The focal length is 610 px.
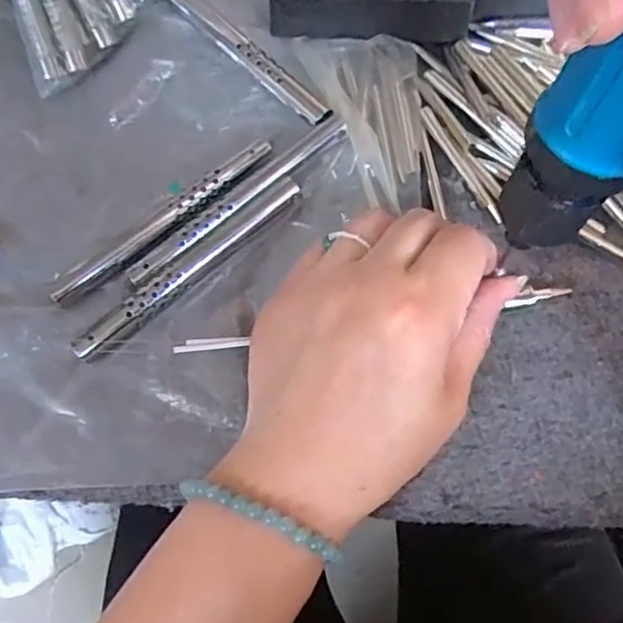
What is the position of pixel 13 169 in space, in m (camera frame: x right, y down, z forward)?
(-0.130, -0.062, 0.266)

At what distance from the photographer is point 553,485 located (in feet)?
0.767

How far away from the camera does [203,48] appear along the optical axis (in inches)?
11.10

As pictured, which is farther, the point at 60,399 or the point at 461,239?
the point at 60,399

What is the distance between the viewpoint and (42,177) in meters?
0.265

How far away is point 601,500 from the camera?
0.767 ft

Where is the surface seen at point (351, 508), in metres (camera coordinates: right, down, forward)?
(0.013, 0.063, 0.195)

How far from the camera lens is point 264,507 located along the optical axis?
0.192 m

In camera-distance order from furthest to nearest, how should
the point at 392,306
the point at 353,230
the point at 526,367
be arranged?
1. the point at 526,367
2. the point at 353,230
3. the point at 392,306

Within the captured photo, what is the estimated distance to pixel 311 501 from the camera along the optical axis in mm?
194

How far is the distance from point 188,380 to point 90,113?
13.1 cm

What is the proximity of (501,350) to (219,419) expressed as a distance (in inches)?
4.57

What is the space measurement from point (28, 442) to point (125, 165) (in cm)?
12.3

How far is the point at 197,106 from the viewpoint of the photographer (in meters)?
0.280

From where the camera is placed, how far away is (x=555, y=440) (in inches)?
9.36

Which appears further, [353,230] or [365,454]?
[353,230]

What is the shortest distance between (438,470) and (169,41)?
0.731ft

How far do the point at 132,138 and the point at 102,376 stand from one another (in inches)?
4.26

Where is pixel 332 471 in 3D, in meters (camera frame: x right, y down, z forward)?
(0.007, 0.051, 0.195)

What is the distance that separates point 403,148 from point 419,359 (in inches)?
4.61

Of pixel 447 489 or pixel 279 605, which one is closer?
pixel 279 605

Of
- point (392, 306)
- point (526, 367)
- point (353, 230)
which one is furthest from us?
point (526, 367)

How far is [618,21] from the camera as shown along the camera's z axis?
0.379 feet
